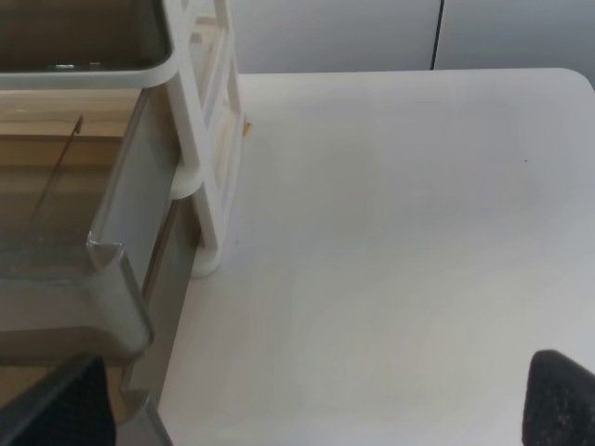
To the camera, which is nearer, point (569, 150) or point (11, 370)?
point (11, 370)

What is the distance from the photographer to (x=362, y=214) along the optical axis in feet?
1.594

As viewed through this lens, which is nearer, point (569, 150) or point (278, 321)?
point (278, 321)

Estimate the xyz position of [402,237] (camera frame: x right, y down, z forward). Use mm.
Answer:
(85, 11, 470)

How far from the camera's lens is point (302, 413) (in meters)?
0.374

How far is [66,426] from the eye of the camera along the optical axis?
0.313 feet

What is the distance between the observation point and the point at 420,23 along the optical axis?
26.74 inches

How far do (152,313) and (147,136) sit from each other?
106 millimetres

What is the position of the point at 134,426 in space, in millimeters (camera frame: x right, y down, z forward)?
(-84, 103, 292)

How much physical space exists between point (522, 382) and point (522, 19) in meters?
0.462

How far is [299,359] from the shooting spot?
0.400 metres

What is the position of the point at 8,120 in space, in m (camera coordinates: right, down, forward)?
(-0.216, -0.077, 0.425)

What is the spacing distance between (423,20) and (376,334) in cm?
42.6

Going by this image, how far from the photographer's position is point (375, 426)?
36.9 centimetres

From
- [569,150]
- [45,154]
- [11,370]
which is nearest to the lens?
[11,370]

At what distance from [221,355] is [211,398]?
0.031 metres

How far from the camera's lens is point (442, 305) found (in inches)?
16.88

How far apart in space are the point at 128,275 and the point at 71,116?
202 millimetres

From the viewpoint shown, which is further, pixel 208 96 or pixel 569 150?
pixel 569 150

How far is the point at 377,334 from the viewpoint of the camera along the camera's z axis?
0.412 metres

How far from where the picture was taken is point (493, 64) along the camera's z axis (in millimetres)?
714

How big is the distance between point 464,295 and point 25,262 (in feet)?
1.001

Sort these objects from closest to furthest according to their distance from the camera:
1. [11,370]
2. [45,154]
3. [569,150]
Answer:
[11,370], [45,154], [569,150]
